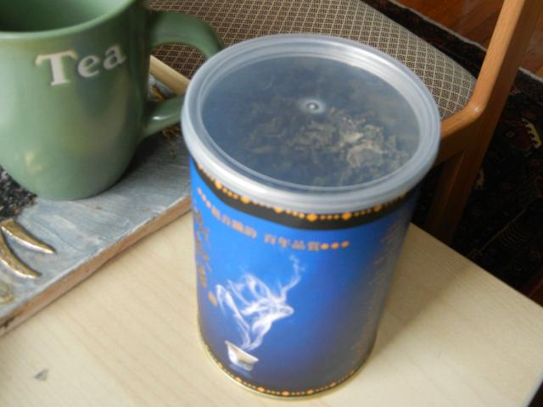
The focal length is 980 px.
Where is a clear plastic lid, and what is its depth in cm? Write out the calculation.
Position in the image: (311, 123)
Edge pixels: (184, 108), (439, 138)
Span in pixels = √((439 − 184)² + (138 − 108)²) = 257 px
Physical span ≈ 9.3 cm
Depth = focal length × physical span ÷ span in pixels = 980 × 9.3 ÷ 257 = 35.5 cm
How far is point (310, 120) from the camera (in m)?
0.360
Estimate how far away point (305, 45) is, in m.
0.385
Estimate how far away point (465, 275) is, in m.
0.466
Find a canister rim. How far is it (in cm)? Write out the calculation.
Position in the image: (295, 192)
Edge pixels: (183, 113), (438, 138)
Span in pixels = √((438 − 183)² + (138 − 113)²) = 256 px
Physical span ≈ 8.9 cm
Depth = focal length × physical span ÷ span in pixels = 980 × 8.9 ÷ 256 = 34.1 cm
